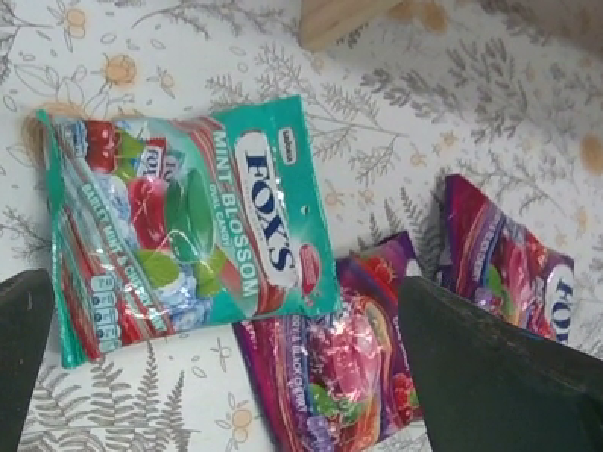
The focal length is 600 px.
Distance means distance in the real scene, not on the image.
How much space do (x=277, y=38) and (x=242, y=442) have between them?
0.26m

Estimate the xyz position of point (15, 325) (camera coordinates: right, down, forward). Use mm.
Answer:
(-61, 21, 120)

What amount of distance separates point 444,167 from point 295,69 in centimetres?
14.9

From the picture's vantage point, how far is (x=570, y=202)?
568 mm

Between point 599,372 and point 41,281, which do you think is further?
point 41,281

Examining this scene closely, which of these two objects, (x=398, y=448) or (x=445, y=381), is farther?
(x=398, y=448)

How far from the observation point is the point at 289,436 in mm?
360

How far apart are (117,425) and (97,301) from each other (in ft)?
0.25

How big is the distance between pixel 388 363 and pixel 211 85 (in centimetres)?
20.7

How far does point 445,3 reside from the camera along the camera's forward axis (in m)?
0.50

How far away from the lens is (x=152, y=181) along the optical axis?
0.32m

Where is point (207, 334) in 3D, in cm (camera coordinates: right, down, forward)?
(-5.7, 6.5, 35.3)

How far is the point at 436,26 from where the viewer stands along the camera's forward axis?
494mm

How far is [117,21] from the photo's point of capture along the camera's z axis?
0.34 m

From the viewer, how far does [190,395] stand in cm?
34.4

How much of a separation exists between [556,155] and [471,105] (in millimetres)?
113

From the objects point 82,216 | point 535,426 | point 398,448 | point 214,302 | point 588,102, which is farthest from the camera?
point 588,102

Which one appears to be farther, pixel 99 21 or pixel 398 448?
pixel 398 448

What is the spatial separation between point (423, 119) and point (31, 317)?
391 mm

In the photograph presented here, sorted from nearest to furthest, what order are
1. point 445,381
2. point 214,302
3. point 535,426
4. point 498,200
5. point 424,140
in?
point 535,426, point 445,381, point 214,302, point 424,140, point 498,200

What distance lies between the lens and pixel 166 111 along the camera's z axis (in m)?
0.35

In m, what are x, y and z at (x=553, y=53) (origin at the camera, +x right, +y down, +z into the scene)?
(0.232, -0.160, 0.579)

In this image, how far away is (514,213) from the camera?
20.59 inches
